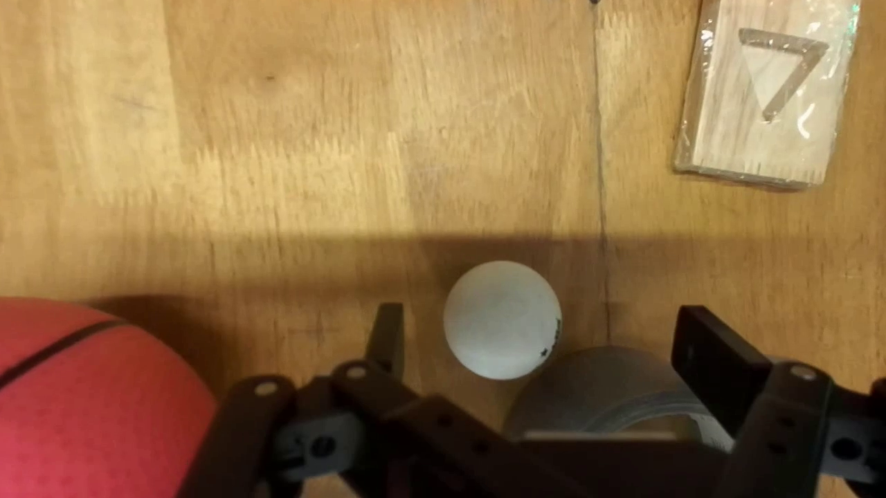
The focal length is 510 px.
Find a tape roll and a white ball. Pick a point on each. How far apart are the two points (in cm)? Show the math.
Tape roll: at (610, 386), depth ≈ 16.7 cm
White ball: at (502, 317), depth ≈ 15.8 cm
Offset in the image plane ≈ 4.4 cm
Depth offset = 16.7 − 15.8 = 0.9 cm
Total distance = √(offset in the image plane² + depth offset²) = √(4.4² + 0.9²) = 4.5 cm
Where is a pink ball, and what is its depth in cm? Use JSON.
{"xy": [109, 403], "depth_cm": 11.0}
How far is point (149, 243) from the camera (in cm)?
17.8
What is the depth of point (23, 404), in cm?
9.7
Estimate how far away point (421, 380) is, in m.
0.193
